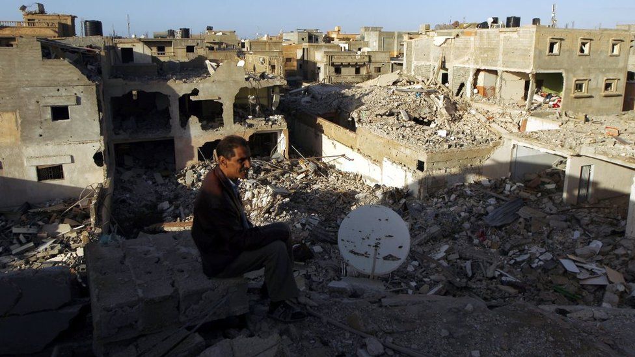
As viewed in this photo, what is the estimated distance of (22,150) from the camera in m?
17.6

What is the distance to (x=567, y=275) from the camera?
34.9 feet

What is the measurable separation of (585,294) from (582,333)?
5.85 m

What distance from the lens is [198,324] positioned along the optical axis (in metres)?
4.28

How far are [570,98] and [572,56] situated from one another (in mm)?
1896

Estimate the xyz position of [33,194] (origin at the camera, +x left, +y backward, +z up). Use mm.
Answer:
(9967, -18000, -548)

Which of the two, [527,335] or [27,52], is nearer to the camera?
[527,335]

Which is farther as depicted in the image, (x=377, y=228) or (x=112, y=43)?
(x=112, y=43)

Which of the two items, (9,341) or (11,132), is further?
(11,132)

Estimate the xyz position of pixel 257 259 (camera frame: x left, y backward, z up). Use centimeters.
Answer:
(52, -448, -70)

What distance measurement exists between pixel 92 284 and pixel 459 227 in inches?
435

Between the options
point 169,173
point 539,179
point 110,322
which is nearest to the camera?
point 110,322

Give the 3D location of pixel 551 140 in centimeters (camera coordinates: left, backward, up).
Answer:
(-652, -1430, 107)

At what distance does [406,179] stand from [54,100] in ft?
40.2

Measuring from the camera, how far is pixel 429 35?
3116 centimetres

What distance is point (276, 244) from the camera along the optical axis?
4512 mm

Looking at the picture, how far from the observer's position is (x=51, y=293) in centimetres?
464

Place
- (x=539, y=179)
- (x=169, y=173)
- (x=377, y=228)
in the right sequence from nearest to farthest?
(x=377, y=228), (x=539, y=179), (x=169, y=173)

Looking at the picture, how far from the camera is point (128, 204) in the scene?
731 inches

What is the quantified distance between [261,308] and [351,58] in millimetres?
33940

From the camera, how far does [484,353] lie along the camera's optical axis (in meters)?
4.50

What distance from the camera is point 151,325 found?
4207mm

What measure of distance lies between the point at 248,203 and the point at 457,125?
33.6 feet
